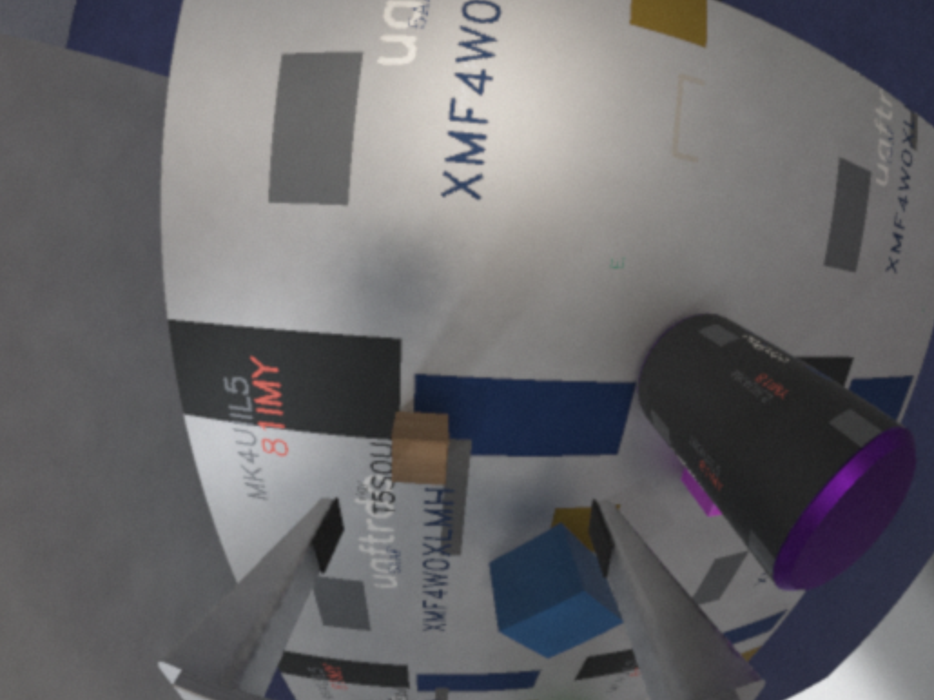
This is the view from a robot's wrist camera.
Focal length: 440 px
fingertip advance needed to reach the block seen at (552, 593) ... 2.2 centimetres
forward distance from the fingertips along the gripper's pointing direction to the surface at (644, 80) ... 4.0 centimetres
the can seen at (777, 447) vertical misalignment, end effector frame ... Up: 4.5 centimetres
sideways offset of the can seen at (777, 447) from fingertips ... Right: 9.6 centimetres
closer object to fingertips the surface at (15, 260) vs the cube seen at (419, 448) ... The cube seen at (419, 448)
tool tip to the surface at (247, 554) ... 17.4 centimetres
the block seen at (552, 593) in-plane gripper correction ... Right: 4.1 centimetres, down: 6.8 centimetres
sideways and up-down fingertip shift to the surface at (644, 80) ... Right: 7.7 centimetres, up: 17.4 centimetres
